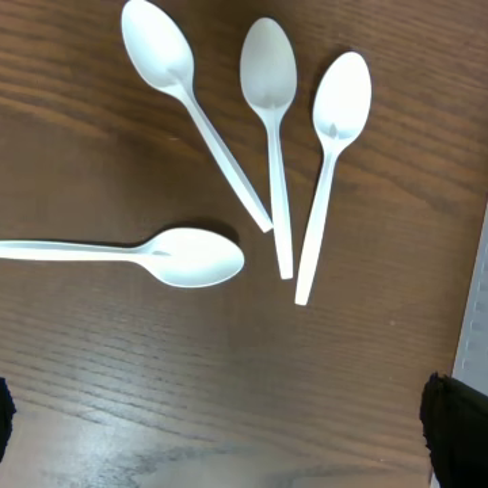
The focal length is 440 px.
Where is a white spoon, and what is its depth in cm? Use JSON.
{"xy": [189, 256], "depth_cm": 28.1}
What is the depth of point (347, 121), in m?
0.293
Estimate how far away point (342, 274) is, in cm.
30.0
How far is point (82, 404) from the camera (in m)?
0.280
